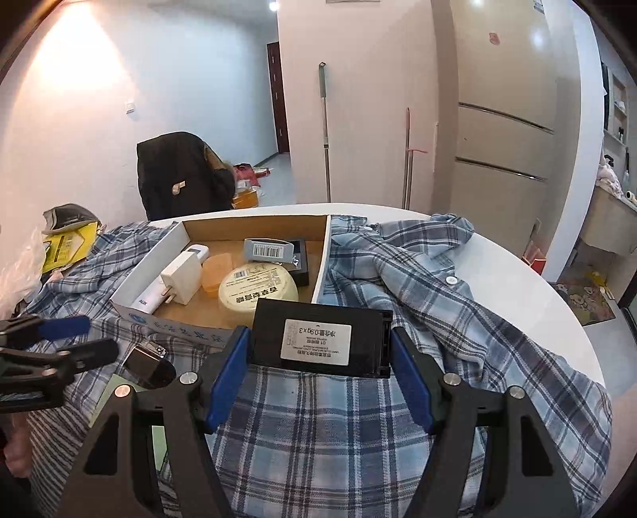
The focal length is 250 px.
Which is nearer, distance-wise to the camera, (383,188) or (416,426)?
(416,426)

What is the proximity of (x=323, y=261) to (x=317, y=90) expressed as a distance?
1.439m

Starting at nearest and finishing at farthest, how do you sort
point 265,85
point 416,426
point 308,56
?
1. point 416,426
2. point 308,56
3. point 265,85

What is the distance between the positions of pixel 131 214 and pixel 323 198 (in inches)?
61.50

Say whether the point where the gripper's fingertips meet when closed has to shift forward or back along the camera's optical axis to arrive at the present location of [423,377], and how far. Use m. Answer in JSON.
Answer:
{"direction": "back", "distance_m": 0.055}

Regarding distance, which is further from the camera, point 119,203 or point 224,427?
point 119,203

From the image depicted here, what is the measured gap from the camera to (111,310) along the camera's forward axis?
253 millimetres

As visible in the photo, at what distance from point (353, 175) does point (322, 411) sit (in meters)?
1.523

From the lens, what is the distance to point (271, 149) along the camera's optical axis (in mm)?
3871

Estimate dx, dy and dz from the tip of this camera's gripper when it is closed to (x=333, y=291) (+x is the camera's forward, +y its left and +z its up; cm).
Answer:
(13.4, -1.6, 0.9)

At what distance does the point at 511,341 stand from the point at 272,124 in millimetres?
4520

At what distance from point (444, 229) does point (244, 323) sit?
0.252 m

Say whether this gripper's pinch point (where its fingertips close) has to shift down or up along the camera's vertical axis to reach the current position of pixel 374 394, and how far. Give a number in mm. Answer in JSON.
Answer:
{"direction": "down", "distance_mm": 64}

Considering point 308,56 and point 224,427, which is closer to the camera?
point 224,427

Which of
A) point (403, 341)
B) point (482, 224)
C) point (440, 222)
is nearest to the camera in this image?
point (403, 341)

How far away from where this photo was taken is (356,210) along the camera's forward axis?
426 millimetres

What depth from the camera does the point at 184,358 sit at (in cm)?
19.6

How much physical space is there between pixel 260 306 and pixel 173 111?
8.423 feet

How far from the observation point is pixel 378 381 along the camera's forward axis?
0.584 feet

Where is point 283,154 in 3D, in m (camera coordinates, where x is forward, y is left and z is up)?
(4.094, 0.617, 2.030)

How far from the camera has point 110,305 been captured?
0.842ft

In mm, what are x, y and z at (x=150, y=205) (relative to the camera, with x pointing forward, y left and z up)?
(1265, 1062, 386)

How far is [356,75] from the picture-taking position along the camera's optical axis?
1.097 metres

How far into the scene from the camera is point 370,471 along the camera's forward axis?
11.9 centimetres

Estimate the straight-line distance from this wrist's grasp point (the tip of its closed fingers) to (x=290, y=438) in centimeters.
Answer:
9.1

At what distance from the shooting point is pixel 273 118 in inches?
146.53

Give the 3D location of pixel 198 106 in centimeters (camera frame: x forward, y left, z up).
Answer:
(200.1, 129.0, 172.7)
